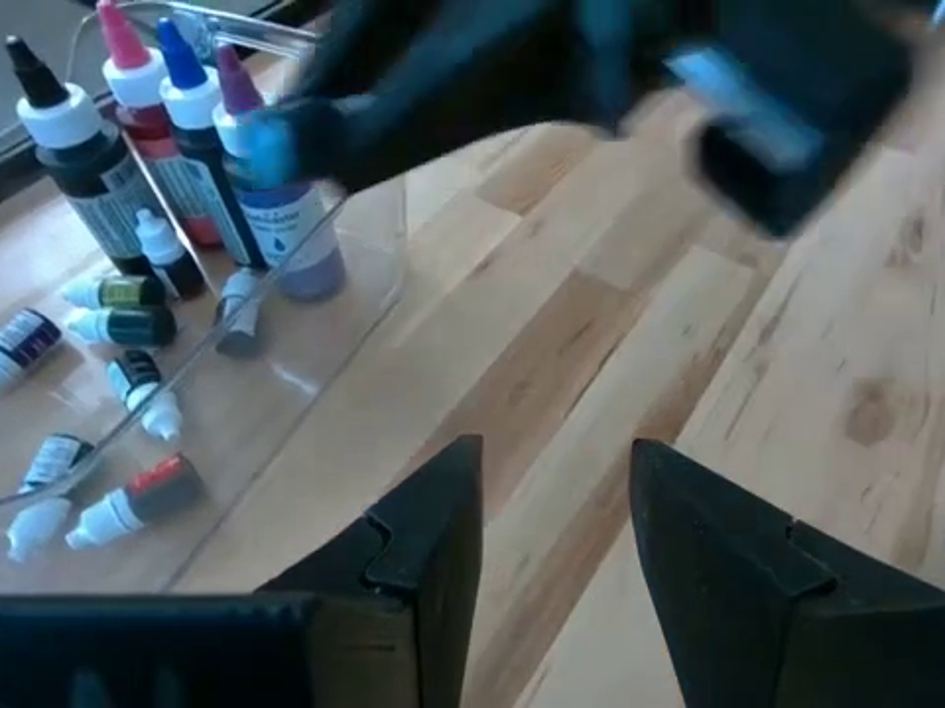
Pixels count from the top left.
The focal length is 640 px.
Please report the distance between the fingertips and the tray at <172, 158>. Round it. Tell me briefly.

The tray at <172, 158> sits 11 inches from the gripper's fingertips.

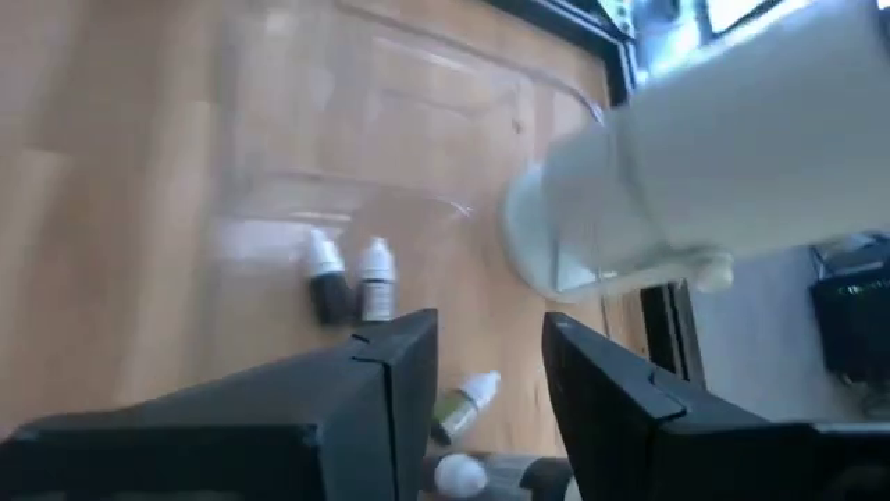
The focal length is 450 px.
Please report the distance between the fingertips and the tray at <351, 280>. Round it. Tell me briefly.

The tray at <351, 280> sits 6 inches from the gripper's fingertips.

